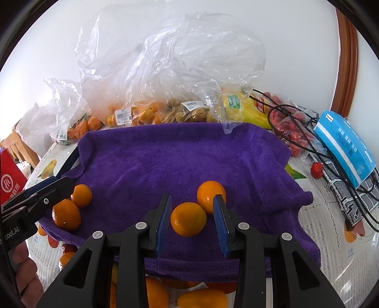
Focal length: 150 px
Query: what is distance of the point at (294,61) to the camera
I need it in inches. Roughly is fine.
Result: I'd say 10 in.
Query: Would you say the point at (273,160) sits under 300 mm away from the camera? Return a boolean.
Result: true
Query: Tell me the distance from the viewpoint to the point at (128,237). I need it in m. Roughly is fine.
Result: Around 0.06 m.
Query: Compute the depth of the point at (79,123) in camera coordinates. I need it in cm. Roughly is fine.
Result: It's 29 cm away.
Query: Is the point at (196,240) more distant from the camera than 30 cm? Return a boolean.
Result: false
